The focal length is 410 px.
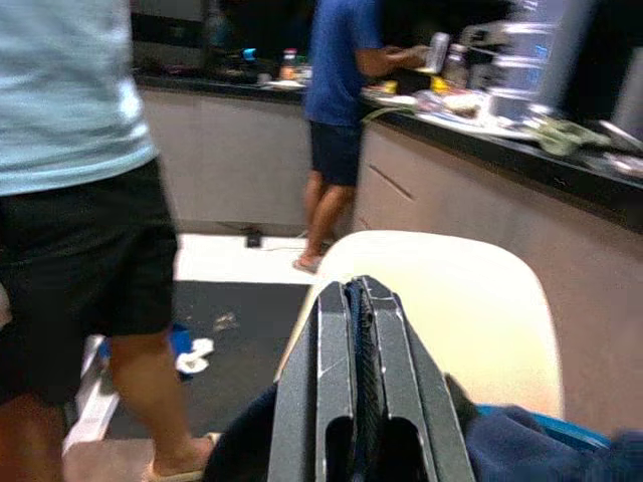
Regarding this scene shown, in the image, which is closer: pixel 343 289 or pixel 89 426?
pixel 343 289

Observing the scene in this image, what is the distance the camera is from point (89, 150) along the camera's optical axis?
57.0 cm

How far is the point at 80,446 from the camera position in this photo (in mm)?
1030

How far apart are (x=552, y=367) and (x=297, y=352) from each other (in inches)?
21.06

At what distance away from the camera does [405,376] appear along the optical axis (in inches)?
2.91

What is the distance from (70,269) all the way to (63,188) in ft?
0.38

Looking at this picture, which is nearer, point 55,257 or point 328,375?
point 328,375

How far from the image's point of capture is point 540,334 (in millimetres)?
511

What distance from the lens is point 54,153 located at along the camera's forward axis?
541mm

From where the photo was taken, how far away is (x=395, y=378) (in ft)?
0.24

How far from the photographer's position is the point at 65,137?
0.54m

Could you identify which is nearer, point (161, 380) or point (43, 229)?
point (43, 229)

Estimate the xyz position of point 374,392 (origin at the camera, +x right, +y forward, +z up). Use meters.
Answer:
(0.009, 0.073, -0.027)

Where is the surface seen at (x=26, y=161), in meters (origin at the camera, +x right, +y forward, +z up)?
(-0.385, 0.526, 0.101)

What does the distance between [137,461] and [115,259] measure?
0.65 metres

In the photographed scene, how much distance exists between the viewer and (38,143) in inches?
20.78

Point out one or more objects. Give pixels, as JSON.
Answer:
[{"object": "counter", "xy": [522, 157]}]
